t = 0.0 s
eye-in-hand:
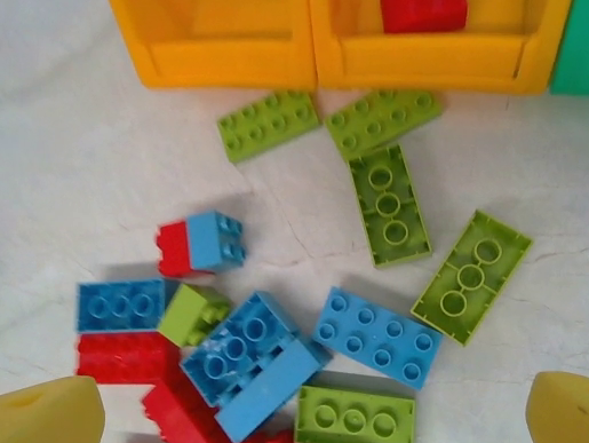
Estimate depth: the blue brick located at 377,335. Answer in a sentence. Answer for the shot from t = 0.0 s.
Looking through the camera, the blue brick located at 377,335 is about 0.24 m away.
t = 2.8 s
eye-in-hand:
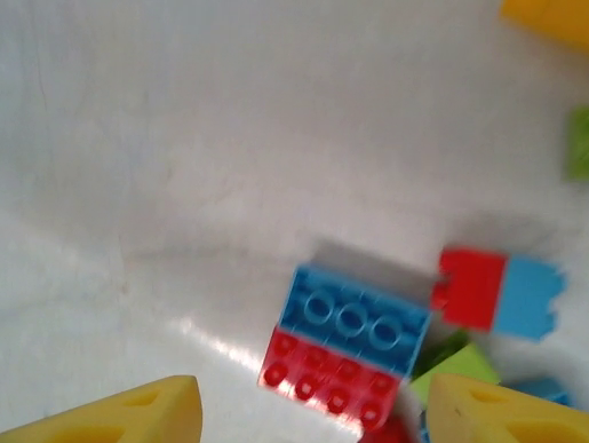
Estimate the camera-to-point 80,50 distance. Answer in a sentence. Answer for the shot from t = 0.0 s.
Relative to the camera, point 80,50 sits at a depth of 0.36 m.
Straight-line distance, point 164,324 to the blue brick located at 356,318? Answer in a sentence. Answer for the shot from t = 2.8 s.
The distance separating point 164,324 and the blue brick located at 356,318 is roughly 0.11 m.
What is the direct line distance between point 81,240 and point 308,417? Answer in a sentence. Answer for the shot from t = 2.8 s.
Point 81,240 and point 308,417 sit about 0.17 m from each other.
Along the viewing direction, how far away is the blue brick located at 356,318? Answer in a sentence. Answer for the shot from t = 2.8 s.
From the lens, the blue brick located at 356,318 is about 0.20 m away.
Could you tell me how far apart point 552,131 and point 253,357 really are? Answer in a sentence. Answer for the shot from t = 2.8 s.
The Euclidean distance from point 552,131 to point 253,357 measures 0.18 m.
